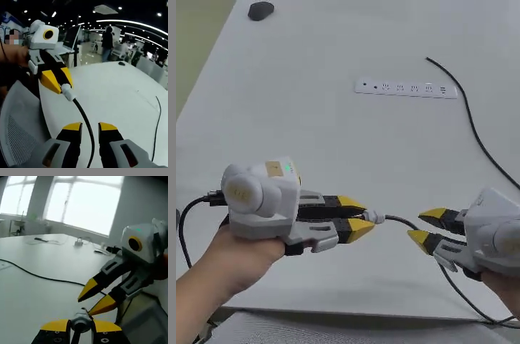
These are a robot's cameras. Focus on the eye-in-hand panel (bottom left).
Measured from the camera, pixel (16, 198) is 10.6 feet away.
The actual distance between the gland at pixel (81, 320) and pixel (16, 198) is close to 14.9 feet.
The depth of the gland at pixel (81, 320) is 0.3 feet.
The range from the camera to pixel (34, 327) is 0.9 feet.
Pixel (120, 233) is farther from the camera than pixel (107, 250) by 2.1 feet.
From the camera's viewpoint, the farther of pixel (11, 227) and pixel (149, 200) is pixel (11, 227).
